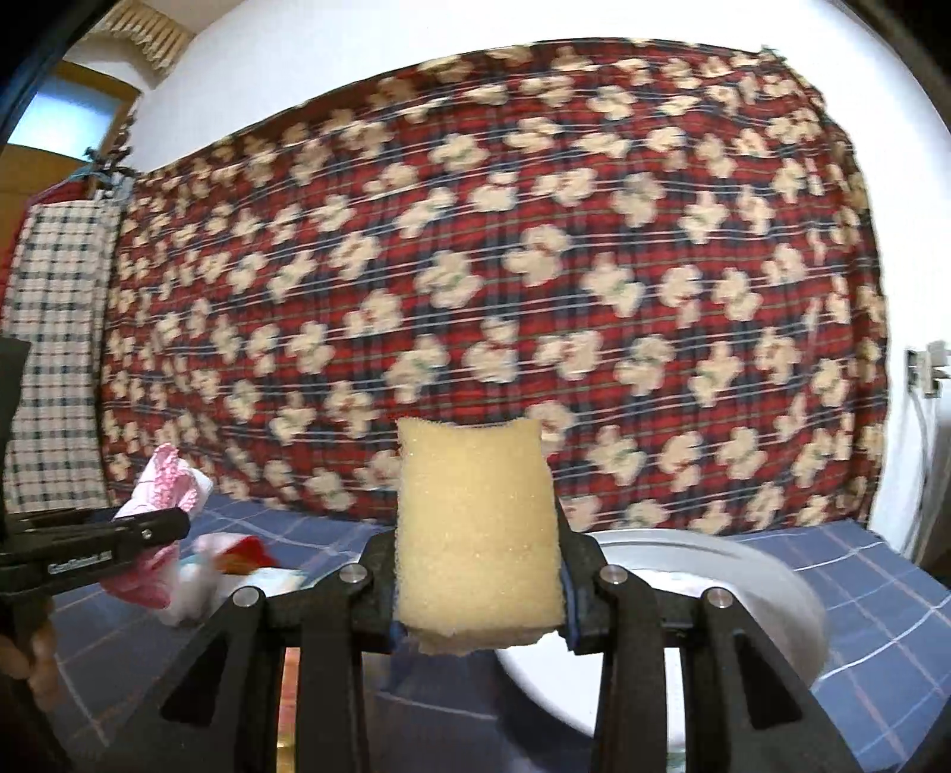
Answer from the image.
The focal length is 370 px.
the yellow sponge at pixel (476, 527) span across = 4.0 centimeters
the yellow sponge at pixel (476, 527) camera depth = 8.8 centimeters
true distance the yellow sponge at pixel (476, 527) to the cloth at pixel (622, 245) = 41.8 centimeters
